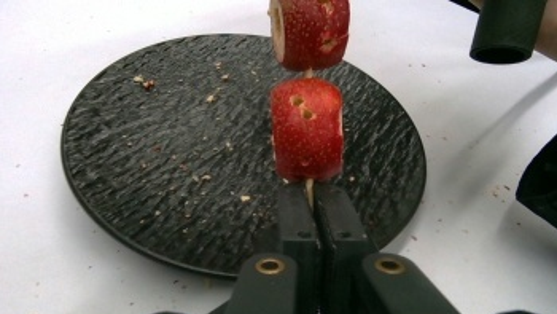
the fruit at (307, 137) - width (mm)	18
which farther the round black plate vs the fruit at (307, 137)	round black plate
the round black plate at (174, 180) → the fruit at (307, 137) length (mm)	113
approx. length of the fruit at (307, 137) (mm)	26
